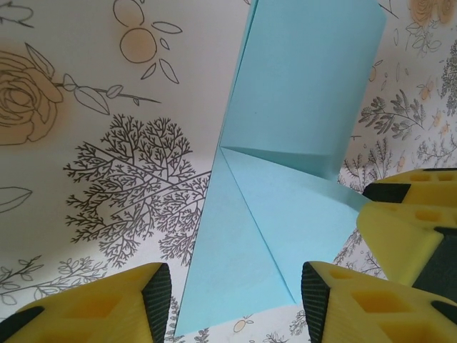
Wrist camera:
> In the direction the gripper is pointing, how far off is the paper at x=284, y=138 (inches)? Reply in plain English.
Along where the gripper points, the separation between its tips and the paper at x=284, y=138 is 2.8 inches.
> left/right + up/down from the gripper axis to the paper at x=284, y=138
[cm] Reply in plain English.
The in-plane displacement from the gripper axis to the paper at x=284, y=138 amounts to 2.6 centimeters right and 2.3 centimeters up.
